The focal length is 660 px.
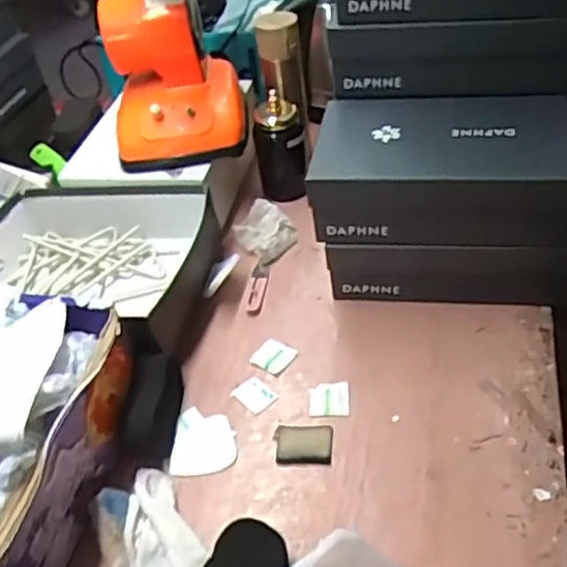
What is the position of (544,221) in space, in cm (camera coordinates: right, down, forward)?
(29.6, -7.0, 74.0)

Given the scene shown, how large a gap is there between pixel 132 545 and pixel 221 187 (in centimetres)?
52.2

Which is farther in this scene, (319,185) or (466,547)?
(319,185)

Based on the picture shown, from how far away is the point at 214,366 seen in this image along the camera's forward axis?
80.6 centimetres

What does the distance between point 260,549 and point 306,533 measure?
55 millimetres

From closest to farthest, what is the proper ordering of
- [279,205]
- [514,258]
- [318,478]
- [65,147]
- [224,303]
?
[318,478] → [514,258] → [224,303] → [279,205] → [65,147]

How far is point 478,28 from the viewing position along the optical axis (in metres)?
0.780

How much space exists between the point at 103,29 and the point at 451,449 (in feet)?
2.276

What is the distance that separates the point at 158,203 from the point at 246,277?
0.542 feet

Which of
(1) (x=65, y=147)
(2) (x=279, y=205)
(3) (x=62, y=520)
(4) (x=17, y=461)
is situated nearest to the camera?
(4) (x=17, y=461)

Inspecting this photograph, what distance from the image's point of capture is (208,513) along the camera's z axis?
679 mm

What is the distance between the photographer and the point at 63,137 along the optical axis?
118.1 cm

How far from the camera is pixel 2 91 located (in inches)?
44.37

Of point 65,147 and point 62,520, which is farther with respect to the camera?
point 65,147

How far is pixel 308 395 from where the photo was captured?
2.517 ft

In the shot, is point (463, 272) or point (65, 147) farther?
point (65, 147)

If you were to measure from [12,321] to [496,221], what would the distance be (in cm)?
53.5

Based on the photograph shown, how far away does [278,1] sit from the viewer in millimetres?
1177

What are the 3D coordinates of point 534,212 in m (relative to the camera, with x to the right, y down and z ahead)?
(0.280, -0.079, 0.731)

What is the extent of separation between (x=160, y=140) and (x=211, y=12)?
395mm

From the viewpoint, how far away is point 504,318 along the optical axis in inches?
31.75

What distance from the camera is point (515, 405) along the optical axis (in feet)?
2.325

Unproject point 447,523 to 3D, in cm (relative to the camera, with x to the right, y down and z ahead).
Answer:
(16.0, 23.4, 63.4)
